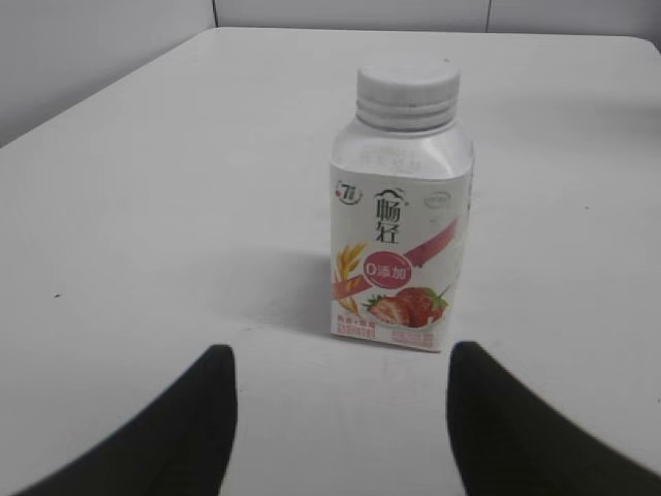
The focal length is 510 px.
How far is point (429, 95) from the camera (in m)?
0.185
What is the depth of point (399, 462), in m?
0.197
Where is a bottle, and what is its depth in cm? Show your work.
Location: (403, 155)
Edge pixels: (332, 194), (469, 206)
Size in the image = √((469 - 332)² + (206 - 194)²) = 138 px
Actual size ≈ 5.6 cm
Depth = focal length · actual size / size in the image = 510 · 5.6 / 138 = 20.7 cm
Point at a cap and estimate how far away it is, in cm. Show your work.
Location: (407, 90)
Edge pixels: (357, 90), (457, 93)
Size in the image = √((457 - 357)² + (93 - 90)²) = 100 px
Actual size ≈ 3.8 cm
Depth = focal length · actual size / size in the image = 510 · 3.8 / 100 = 19.4 cm
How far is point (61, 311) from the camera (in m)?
0.264
